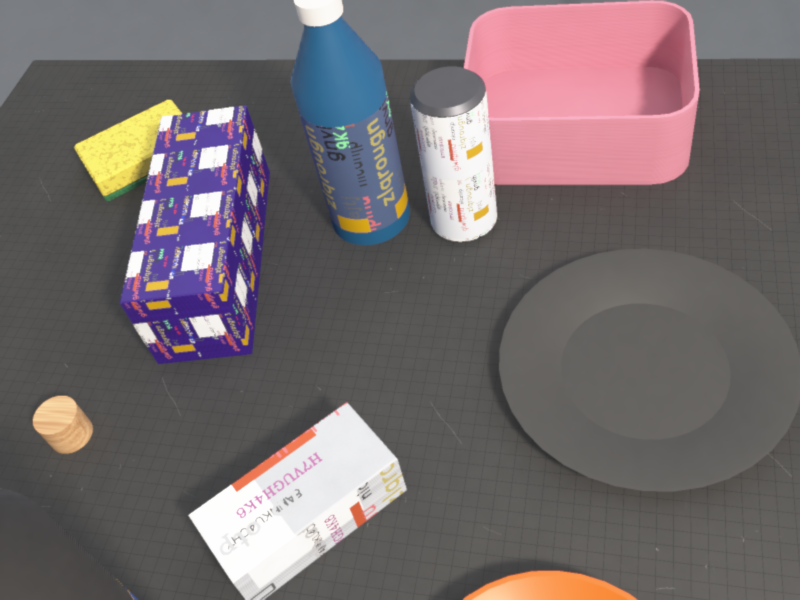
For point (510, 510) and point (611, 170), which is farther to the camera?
point (611, 170)

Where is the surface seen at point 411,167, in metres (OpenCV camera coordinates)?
(0.010, -0.114, 0.760)

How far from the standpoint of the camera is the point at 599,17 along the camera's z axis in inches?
29.94

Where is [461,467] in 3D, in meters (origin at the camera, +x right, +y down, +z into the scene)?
(0.040, 0.109, 0.575)

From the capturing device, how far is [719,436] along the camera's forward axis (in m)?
0.552

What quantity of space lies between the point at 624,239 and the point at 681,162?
8.3 cm

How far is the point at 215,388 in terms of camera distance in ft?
2.112

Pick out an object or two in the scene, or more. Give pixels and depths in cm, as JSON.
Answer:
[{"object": "sponge", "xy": [124, 151], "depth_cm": 78.9}, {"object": "can", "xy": [455, 152], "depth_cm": 62.0}]

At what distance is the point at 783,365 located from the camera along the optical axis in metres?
0.572

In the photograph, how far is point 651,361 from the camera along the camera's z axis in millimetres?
599

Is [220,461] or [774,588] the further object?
[220,461]

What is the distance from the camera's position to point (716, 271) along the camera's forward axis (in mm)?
625

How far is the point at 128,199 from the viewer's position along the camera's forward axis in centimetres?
78.7

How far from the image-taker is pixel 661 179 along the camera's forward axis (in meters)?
0.703

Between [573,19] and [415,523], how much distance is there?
18.08 inches

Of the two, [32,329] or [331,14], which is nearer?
[331,14]

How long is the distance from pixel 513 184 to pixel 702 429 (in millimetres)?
263

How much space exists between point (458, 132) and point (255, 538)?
29.7cm
